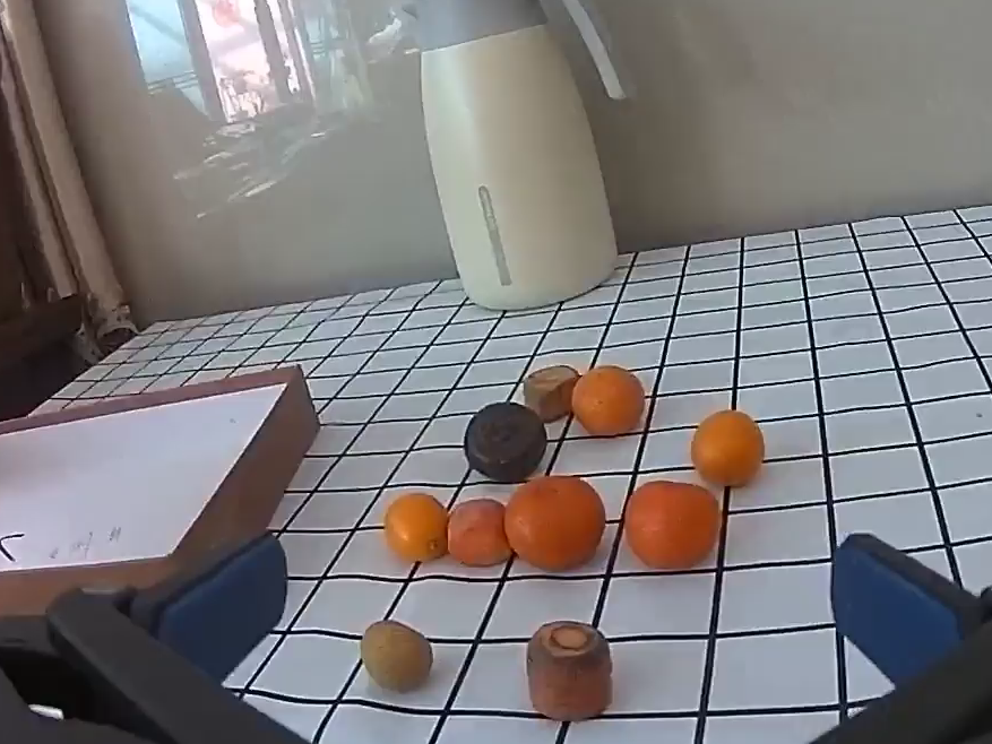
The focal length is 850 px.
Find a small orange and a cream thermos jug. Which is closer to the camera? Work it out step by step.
Small orange: pixel (554, 513), depth ≈ 38.1 cm
Cream thermos jug: pixel (516, 166), depth ≈ 62.2 cm
Comparison: 38.1 < 62.2
Answer: small orange
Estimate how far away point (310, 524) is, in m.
0.473
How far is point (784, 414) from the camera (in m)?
0.491
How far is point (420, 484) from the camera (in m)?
0.499
